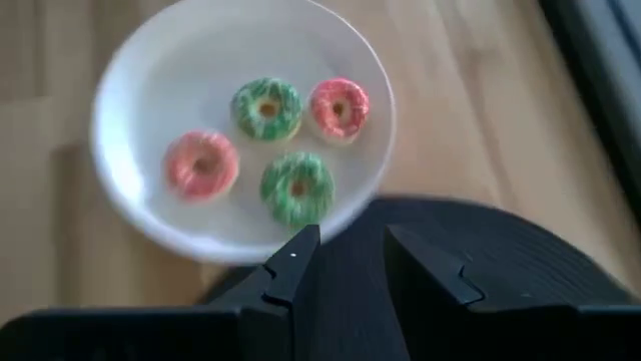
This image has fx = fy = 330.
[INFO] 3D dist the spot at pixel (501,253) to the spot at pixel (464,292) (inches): 7.6
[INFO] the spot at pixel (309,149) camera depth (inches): 8.7
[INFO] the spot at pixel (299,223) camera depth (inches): 8.1
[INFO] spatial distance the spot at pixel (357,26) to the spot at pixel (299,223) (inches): 6.7
